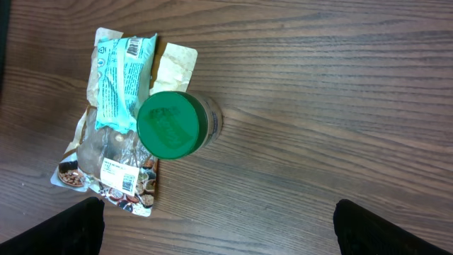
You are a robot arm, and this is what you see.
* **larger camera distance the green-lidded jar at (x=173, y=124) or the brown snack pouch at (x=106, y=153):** brown snack pouch
